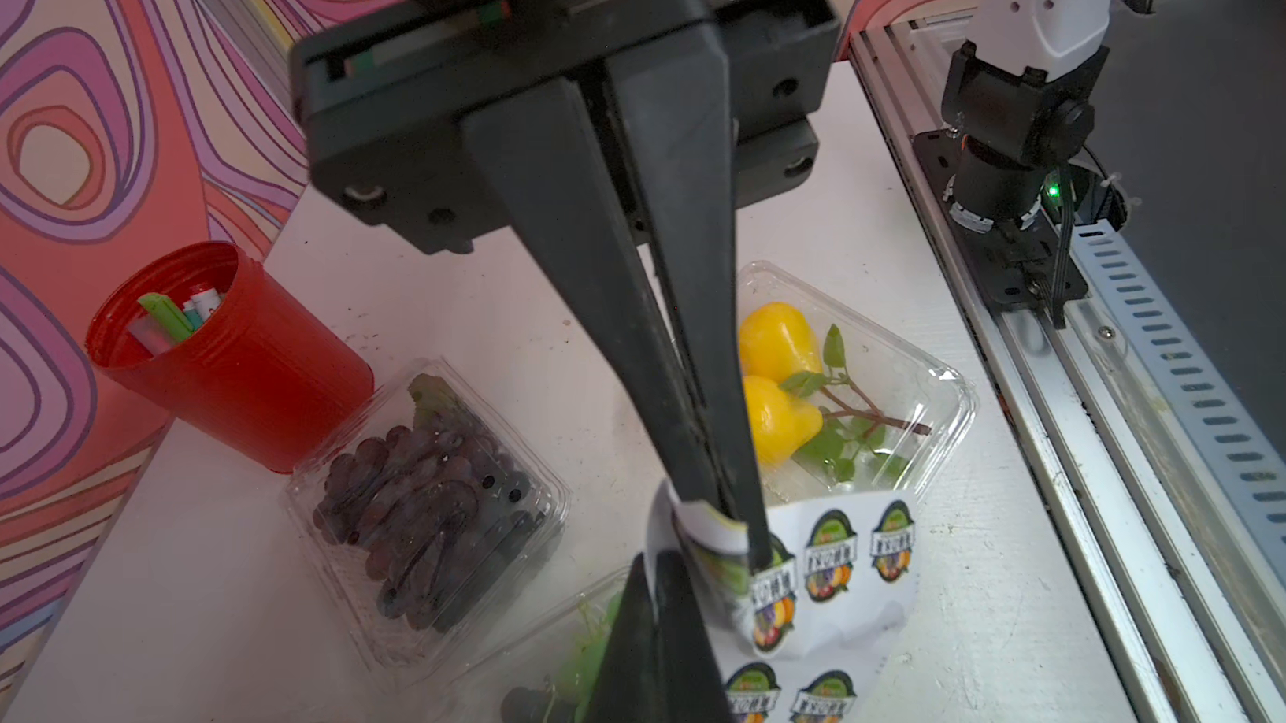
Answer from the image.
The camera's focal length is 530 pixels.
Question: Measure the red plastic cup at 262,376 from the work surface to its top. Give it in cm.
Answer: It's 15.2 cm tall.

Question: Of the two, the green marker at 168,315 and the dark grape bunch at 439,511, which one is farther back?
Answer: I'd go with the green marker.

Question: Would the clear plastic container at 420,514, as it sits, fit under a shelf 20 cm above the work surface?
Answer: Yes.

